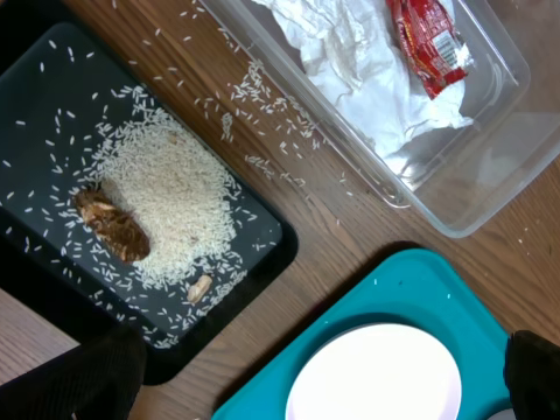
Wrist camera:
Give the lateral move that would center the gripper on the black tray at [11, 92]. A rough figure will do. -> left: 24 cm
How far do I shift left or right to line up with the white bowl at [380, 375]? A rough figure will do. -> right: 6 cm
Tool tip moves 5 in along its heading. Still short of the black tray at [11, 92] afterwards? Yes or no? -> yes
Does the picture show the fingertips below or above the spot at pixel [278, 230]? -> below
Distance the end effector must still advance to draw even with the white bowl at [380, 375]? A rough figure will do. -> about 21 cm
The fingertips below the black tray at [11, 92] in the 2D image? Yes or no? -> yes
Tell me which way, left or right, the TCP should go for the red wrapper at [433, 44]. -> right
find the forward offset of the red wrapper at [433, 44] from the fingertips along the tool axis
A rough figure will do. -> about 28 cm
